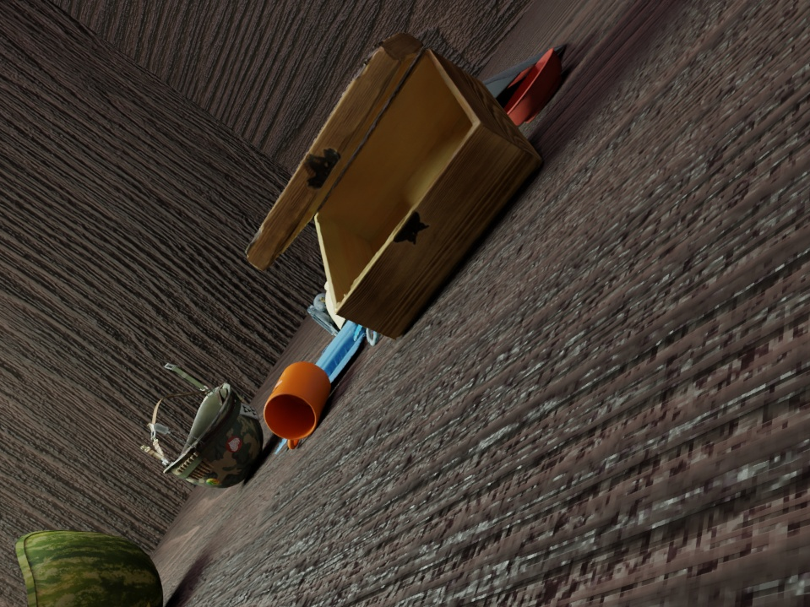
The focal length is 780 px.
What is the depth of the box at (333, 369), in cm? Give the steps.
Edges: (365, 329), (274, 452)
Real span ≈ 25.0 cm
Apparent span = √((365 - 274)² + (452 - 329)²) = 153 px
Distance from the camera = focal length · real span / apparent span = 780 · 25.0 / 153 = 127.5 cm
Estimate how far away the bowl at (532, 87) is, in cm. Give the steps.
Edges: (560, 57), (509, 117)
Real span ≈ 10.9 cm
Apparent span = √((560 - 509)² + (117 - 57)²) = 79 px
Distance from the camera = focal length · real span / apparent span = 780 · 10.9 / 79 = 107.6 cm
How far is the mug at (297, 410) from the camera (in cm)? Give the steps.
Edges: (317, 365), (279, 436)
Real span ≈ 11.8 cm
Apparent span = √((317 - 279)² + (436 - 365)²) = 81 px
Distance from the camera = focal length · real span / apparent span = 780 · 11.8 / 81 = 113.6 cm
